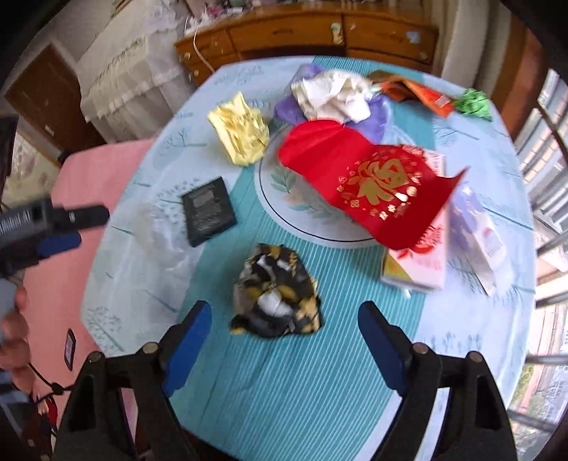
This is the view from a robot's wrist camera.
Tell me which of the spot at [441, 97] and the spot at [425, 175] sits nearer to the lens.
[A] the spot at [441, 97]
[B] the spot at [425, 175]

B

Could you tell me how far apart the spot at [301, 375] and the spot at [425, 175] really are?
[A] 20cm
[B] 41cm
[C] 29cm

A

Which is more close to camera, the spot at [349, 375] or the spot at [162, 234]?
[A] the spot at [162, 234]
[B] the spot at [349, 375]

B

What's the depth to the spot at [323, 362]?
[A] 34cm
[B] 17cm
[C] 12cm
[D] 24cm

B

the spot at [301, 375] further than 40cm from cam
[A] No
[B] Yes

A

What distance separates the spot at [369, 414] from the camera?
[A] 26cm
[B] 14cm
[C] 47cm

B

